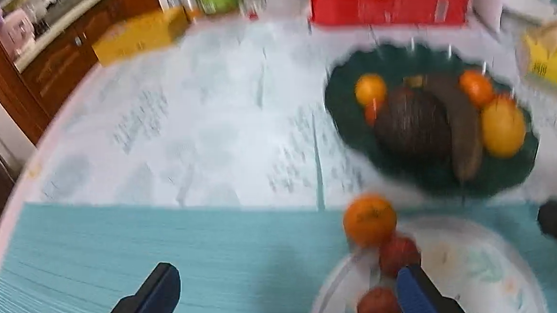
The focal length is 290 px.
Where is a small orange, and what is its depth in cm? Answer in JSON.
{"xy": [370, 221], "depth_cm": 19.4}
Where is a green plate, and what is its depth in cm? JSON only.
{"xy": [388, 61], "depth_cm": 32.8}
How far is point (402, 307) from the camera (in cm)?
10.2
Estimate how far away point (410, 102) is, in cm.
21.4
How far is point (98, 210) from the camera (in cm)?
26.9
